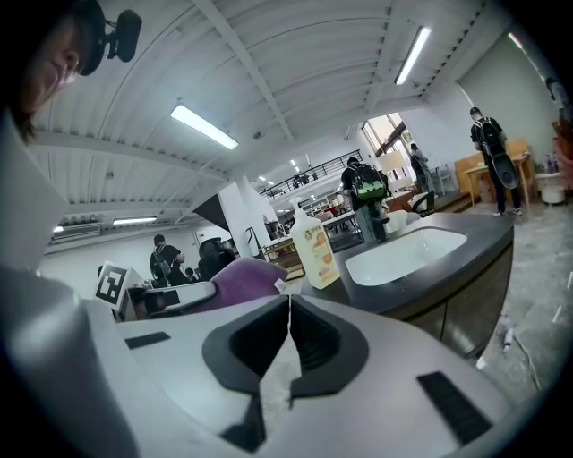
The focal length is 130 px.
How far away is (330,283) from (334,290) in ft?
0.121

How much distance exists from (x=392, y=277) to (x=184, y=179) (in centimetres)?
394.2

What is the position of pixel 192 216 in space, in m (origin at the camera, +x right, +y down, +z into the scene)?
(-3.828, -0.539, 4.691)

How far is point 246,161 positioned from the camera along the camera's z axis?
3138 millimetres

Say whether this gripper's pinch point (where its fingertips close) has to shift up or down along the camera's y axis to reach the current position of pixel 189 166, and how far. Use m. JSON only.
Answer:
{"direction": "up", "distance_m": 1.348}

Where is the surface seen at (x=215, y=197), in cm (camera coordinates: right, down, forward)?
(-237.3, -106.8, 395.1)

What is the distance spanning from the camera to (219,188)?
3.479 metres

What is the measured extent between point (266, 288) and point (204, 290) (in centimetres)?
9.8

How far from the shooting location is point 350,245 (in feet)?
9.156

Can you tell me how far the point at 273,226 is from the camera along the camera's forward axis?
13.271 ft

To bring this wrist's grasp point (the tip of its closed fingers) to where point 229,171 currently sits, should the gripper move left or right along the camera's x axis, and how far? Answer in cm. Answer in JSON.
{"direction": "left", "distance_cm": 159.2}

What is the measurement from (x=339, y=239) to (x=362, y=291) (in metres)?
2.742

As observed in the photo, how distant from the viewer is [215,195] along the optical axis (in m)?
3.891

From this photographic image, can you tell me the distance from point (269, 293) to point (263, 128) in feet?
9.907

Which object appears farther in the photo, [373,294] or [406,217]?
[406,217]

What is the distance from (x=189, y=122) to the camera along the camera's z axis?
1154mm

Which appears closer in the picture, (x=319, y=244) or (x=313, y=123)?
(x=319, y=244)

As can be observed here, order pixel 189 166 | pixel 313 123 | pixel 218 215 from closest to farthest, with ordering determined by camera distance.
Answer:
pixel 189 166 → pixel 313 123 → pixel 218 215

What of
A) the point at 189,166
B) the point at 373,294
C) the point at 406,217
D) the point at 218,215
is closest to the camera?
the point at 373,294

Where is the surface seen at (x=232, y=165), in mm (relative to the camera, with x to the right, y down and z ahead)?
(-1496, -1699, 3196)

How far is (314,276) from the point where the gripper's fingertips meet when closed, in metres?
0.344

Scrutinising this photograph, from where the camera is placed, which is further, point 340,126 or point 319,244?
point 340,126

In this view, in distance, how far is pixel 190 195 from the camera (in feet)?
11.605

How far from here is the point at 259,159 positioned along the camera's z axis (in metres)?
3.071

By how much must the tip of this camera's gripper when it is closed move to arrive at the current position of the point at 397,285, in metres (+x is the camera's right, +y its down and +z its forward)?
(0.283, 0.089, 0.171)

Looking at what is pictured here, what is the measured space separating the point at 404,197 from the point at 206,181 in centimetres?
469.8

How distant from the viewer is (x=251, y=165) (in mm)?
3139
